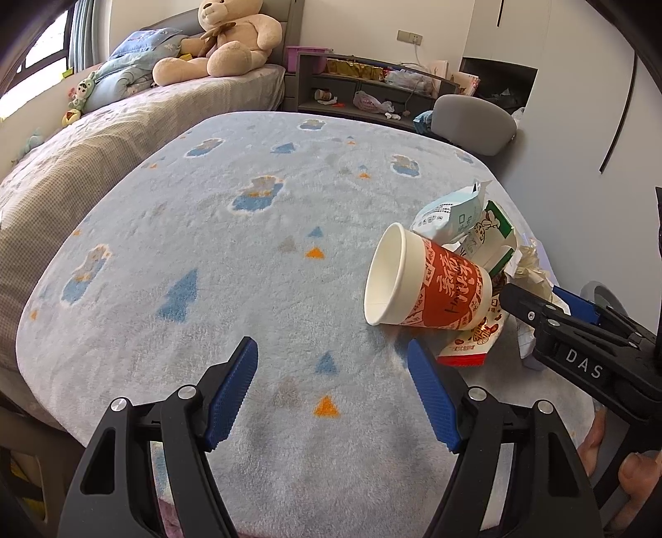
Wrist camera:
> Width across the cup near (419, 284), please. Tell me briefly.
roughly 0.057 m
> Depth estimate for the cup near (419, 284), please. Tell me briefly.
Estimated at 0.144 m.
